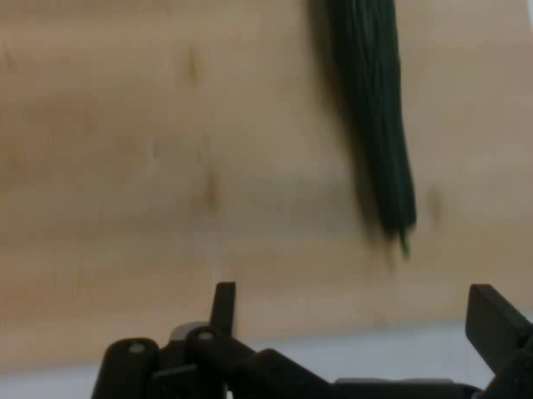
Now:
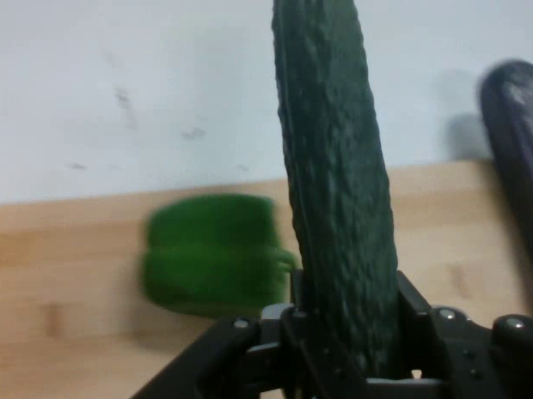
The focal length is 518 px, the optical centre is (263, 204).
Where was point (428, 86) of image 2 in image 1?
out of view
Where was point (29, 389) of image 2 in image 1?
out of view
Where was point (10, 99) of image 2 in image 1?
out of view
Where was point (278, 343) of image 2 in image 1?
moved
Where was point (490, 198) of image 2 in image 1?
out of view
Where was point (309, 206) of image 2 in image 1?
moved
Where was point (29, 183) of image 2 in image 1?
out of view
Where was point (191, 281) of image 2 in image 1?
out of view
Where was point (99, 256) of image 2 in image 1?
out of view
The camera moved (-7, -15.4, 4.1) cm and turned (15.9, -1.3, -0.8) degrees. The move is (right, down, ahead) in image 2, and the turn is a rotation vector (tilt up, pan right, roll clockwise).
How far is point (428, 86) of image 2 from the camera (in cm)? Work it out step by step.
In image 1: out of view, so can't triangulate
Estimated depth ≈ 39.2 cm
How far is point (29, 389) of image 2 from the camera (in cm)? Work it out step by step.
In image 1: out of view, so can't triangulate
Estimated depth ≈ 30.4 cm
